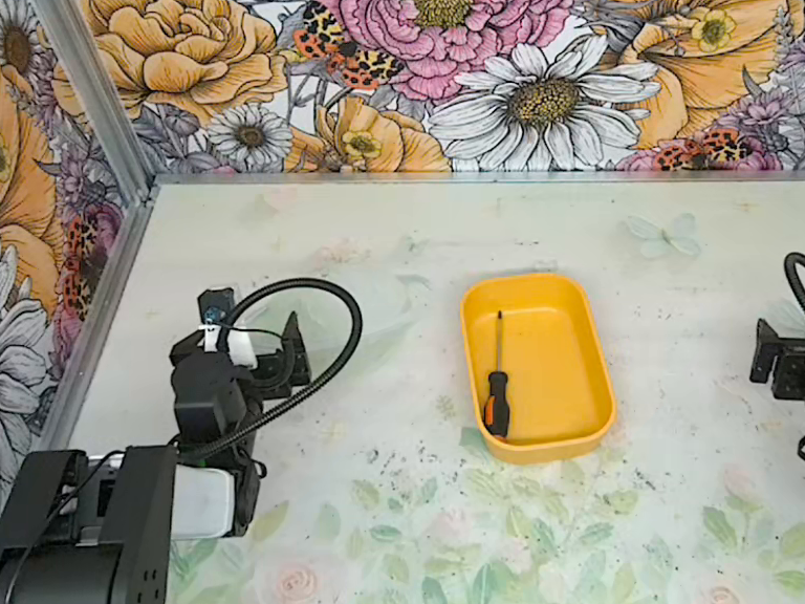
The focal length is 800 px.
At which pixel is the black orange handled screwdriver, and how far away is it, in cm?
(497, 419), 95.8 cm
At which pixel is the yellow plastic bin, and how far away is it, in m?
(542, 331), 1.056 m
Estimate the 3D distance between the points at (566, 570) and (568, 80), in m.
0.658
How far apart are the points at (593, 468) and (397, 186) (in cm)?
54.2
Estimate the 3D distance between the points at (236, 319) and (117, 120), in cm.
53.6
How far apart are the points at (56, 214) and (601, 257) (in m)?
0.741
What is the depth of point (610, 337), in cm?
105.3
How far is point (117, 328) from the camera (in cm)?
106.5
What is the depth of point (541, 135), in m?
1.227
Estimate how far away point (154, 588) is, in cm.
49.1
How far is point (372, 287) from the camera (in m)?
1.102
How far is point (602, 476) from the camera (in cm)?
93.1
